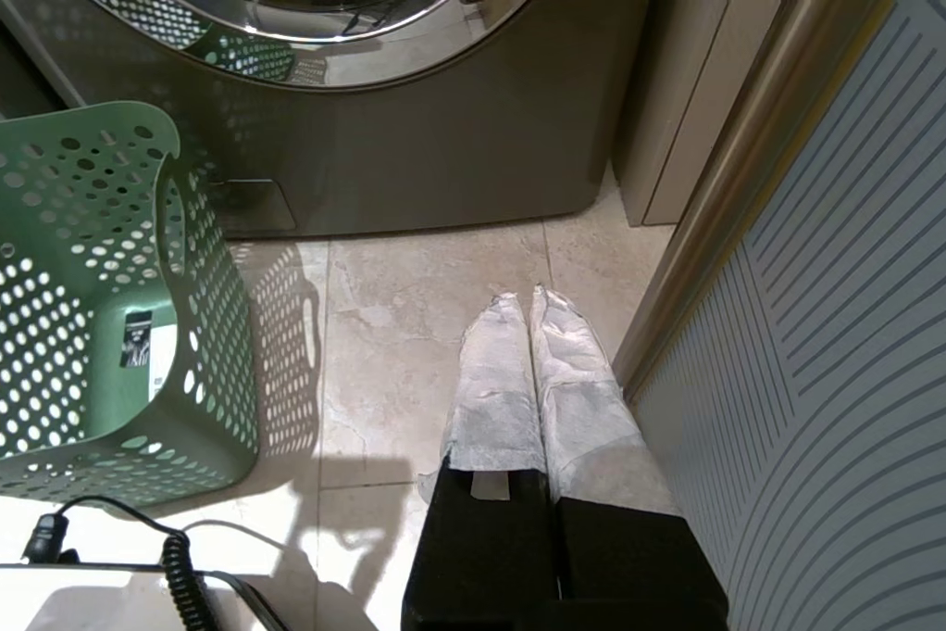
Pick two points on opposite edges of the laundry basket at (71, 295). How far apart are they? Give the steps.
Physical size ≈ 40.4 cm
Edges: (71, 109), (71, 497)
Size in pixels = 497 − 109 = 388 px
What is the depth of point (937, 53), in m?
0.226
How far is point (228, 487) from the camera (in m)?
0.753
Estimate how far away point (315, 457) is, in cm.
77.2
